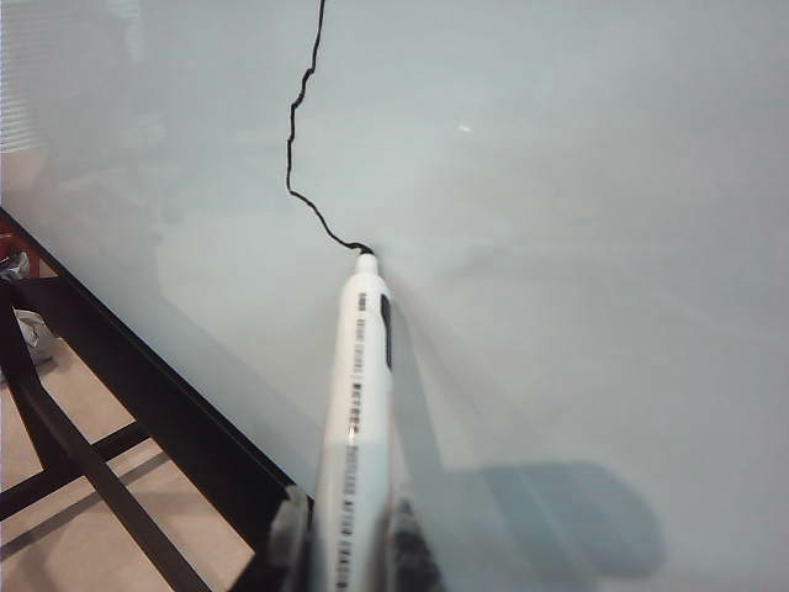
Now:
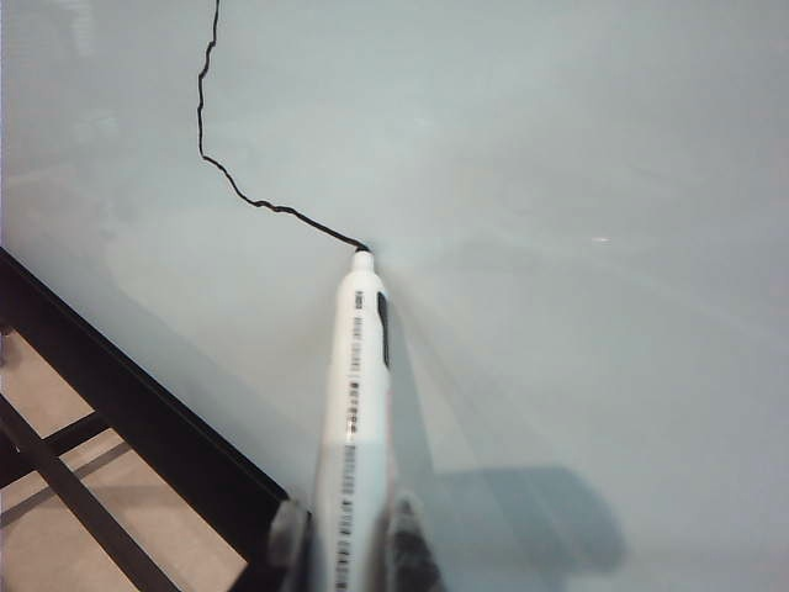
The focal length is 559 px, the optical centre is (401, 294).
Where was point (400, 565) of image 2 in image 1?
on the gripper
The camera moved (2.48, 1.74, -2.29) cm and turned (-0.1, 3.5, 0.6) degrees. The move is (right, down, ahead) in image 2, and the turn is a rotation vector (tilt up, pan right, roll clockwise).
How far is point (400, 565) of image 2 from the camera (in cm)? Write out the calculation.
Match in image 1: it moves with the camera, so can't triangulate
Estimated depth ≈ 8.0 cm
